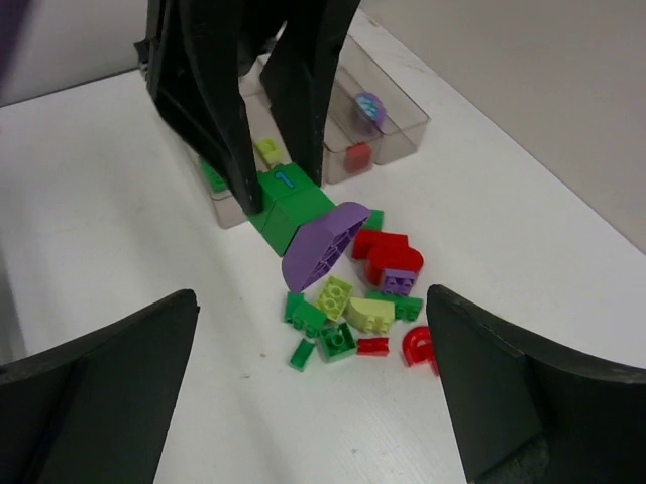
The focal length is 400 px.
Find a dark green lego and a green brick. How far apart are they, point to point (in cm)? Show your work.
Dark green lego: pixel (337, 343), depth ≈ 41.8 cm
Green brick: pixel (407, 307), depth ≈ 42.8 cm
Offset in the image plane ≈ 8.3 cm
Depth offset = 42.8 - 41.8 = 1.0 cm
Distance = √(offset in the image plane² + depth offset²) = √(8.3² + 1.0²) = 8.4 cm
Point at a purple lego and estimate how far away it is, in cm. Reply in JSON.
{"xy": [319, 242], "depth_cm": 20.6}
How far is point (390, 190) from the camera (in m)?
0.549
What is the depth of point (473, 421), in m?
0.103
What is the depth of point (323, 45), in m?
0.188
